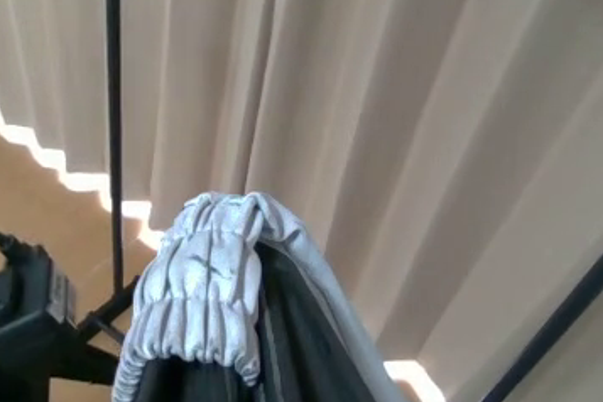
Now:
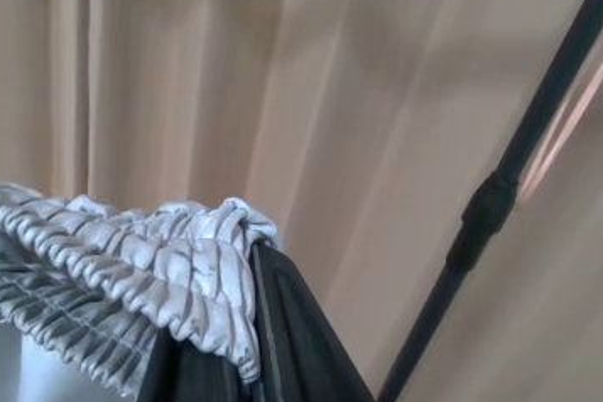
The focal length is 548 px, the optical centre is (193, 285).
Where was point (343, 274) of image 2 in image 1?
[512, 222]
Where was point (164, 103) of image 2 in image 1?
[350, 32]
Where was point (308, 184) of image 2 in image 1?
[490, 124]
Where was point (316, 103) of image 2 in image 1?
[515, 38]
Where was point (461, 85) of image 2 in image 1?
out of view
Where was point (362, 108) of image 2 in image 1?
[568, 45]
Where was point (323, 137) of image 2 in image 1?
[516, 75]
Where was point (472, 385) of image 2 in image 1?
out of view
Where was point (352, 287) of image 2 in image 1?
[519, 237]
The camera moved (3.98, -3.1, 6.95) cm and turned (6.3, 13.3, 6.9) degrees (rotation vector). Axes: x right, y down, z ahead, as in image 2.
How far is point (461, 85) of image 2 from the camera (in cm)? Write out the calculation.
In image 1: out of view, so can't triangulate
Depth: about 67.3 cm
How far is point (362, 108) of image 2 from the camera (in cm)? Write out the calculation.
In image 1: (568, 45)
Lens distortion: too large to triangulate
Depth: about 72.5 cm
